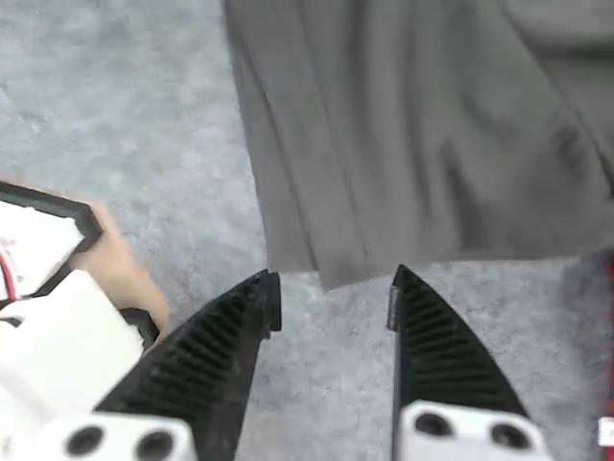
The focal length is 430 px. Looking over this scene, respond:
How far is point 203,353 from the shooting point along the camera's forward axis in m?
0.097

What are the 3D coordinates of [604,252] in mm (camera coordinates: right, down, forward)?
(108, 9, 155)

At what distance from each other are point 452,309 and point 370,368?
0.305ft

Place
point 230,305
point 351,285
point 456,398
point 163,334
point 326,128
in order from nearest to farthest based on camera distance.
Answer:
point 456,398
point 230,305
point 326,128
point 351,285
point 163,334

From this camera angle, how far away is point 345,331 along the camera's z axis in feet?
0.600

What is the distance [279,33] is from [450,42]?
5.0cm

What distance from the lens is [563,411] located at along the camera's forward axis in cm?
19.4

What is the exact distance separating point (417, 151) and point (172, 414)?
10.7 centimetres

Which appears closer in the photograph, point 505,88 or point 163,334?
point 505,88

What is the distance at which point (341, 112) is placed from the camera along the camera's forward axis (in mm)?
140

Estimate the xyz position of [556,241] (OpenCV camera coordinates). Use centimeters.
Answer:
(9.0, 0.6, 15.5)

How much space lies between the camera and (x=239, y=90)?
13.9 centimetres

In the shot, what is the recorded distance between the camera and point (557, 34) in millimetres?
125

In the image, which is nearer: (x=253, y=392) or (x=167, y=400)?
(x=167, y=400)

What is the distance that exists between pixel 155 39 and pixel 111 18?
0.014 m

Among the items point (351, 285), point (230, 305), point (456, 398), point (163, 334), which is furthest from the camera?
point (163, 334)

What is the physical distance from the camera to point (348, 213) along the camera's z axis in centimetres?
15.7

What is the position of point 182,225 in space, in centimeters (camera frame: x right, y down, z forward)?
(-4.5, 0.0, 16.5)

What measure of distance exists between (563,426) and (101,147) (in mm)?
228

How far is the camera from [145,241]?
170 mm

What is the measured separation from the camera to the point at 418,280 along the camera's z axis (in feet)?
0.408

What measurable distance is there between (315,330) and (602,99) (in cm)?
12.9

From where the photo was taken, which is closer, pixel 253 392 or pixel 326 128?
pixel 326 128
